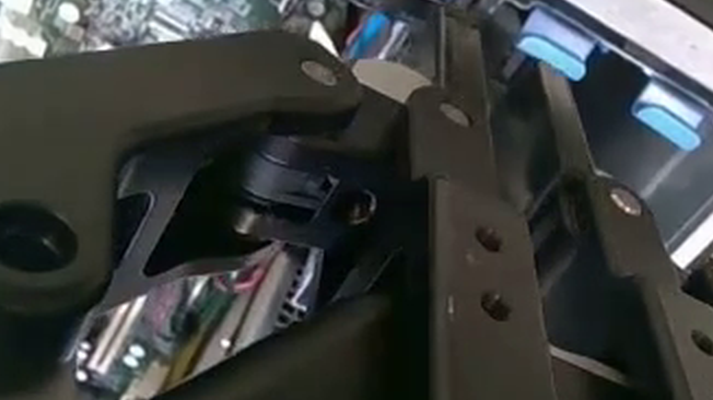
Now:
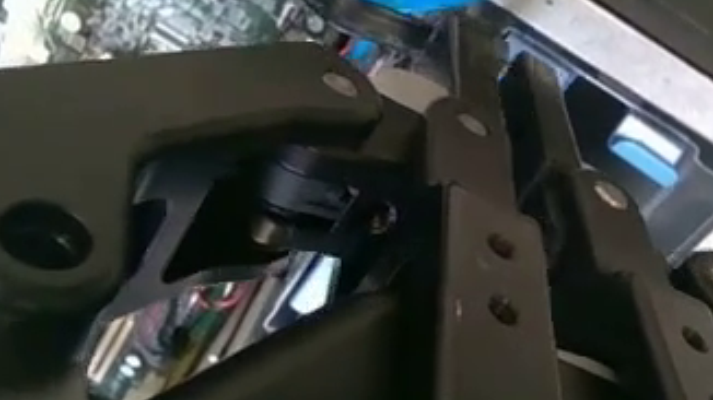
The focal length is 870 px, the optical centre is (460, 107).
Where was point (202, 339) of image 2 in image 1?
[206, 328]
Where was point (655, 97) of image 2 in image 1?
[680, 63]
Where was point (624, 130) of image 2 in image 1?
[647, 97]
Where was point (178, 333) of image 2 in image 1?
[188, 318]
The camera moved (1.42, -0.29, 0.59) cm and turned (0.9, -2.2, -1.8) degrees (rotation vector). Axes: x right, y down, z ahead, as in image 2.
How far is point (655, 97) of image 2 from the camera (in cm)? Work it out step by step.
Match in image 1: (680, 63)
Lens distortion: small
With the camera's turn undone = (680, 63) rotated by (-0.9, 2.2, 1.8) degrees = (717, 84)
Shift in x = 717 − 655 = 62 px
Pixels from centre = 717 − 460 = 257 px
Depth = (focal length × move right − pixels from centre × move ahead) ÷ shift = (870 × 1.42 − 257 × 0.59) ÷ 62 = (1235.4 − 151.63) ÷ 62 = 1083.77 ÷ 62 = 17.5 cm
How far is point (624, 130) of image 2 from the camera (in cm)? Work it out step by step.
Match in image 1: (647, 97)
Lens distortion: small
With the camera's turn undone = (647, 97) rotated by (-0.9, 2.2, 1.8) degrees = (682, 117)
Shift in x = 682 − 624 = 58 px
Pixels from centre = 682 − 460 = 222 px
Depth = (focal length × move right − pixels from centre × move ahead) ÷ shift = (870 × 1.42 − 222 × 0.59) ÷ 58 = (1235.4 − 130.98) ÷ 58 = 1104.42 ÷ 58 = 19.0 cm
